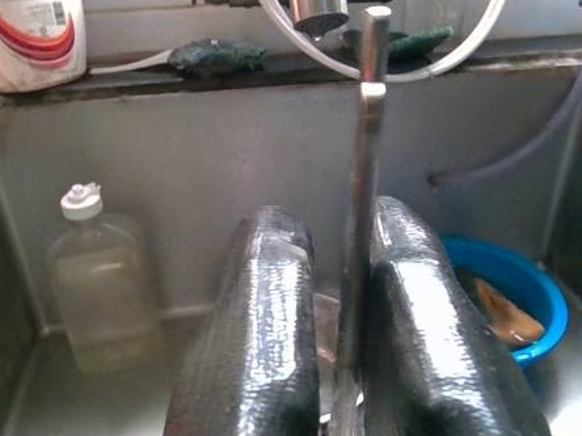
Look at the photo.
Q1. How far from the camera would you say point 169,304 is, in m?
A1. about 0.494 meters

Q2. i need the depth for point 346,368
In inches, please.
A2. about 3.2 inches

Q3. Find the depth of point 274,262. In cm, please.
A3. about 7.2 centimeters

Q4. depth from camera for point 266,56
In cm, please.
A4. about 42.9 centimeters

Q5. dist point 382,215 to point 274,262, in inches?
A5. about 0.9 inches

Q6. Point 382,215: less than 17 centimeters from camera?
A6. yes

